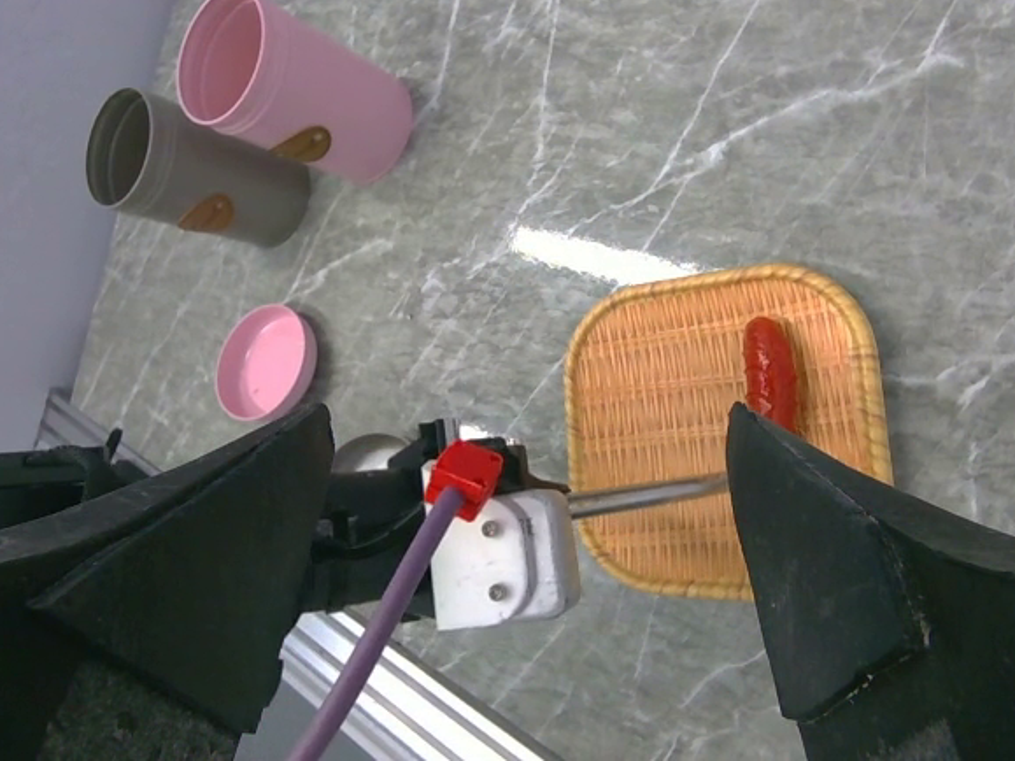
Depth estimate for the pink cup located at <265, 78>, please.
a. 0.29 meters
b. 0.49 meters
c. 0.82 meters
b.
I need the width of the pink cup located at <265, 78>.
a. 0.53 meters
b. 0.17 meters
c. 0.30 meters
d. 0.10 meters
d.
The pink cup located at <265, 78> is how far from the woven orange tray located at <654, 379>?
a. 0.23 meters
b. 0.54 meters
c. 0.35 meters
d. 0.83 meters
c.
